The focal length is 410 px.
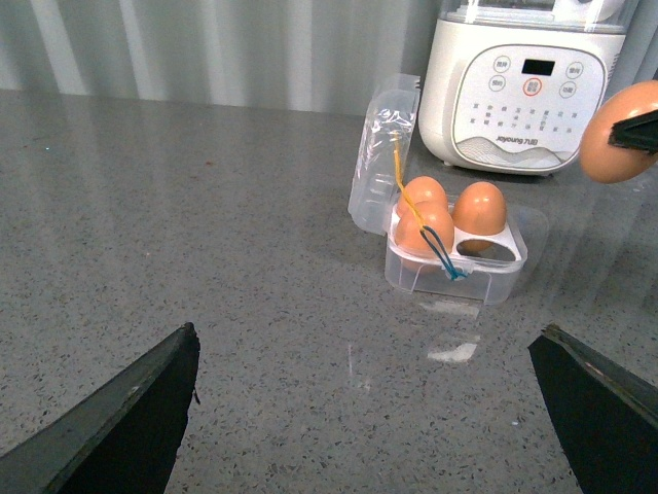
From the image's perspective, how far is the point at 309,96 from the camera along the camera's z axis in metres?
0.741

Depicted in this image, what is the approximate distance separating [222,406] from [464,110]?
40.4cm

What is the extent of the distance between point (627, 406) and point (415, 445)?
0.149 meters

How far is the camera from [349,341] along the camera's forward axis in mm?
263

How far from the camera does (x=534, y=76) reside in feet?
1.421

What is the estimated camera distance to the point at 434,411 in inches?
8.74

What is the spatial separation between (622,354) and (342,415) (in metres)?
0.193

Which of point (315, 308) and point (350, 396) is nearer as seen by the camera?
point (350, 396)

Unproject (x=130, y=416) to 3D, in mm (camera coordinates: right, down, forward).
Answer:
(-35, 28, 71)

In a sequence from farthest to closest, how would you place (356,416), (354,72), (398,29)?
(354,72) > (398,29) > (356,416)

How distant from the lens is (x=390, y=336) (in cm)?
26.9

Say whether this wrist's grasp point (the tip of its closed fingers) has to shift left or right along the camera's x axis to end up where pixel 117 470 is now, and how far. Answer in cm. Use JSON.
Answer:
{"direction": "left", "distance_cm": 4.4}

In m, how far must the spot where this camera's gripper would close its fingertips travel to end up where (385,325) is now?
0.180

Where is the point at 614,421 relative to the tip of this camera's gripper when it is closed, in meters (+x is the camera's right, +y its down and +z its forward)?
(0.045, 0.010, -0.026)

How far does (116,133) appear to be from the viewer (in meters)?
0.598

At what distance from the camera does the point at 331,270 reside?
329mm

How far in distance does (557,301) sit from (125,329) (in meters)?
0.309

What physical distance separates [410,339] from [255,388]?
104 millimetres

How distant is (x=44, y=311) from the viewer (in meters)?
0.272

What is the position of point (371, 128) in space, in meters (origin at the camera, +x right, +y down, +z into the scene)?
(0.026, -0.075, 0.246)

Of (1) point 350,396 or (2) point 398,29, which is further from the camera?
(2) point 398,29

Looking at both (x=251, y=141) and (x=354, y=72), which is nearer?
(x=251, y=141)

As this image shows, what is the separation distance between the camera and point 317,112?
29.32 inches

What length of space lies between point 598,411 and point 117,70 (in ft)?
2.875

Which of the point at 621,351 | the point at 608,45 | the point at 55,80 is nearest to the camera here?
the point at 621,351

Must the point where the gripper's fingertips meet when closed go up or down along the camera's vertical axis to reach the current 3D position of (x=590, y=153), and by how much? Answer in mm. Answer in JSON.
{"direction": "up", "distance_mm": 82}

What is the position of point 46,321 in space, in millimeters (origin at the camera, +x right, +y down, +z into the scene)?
(-184, 44, 265)
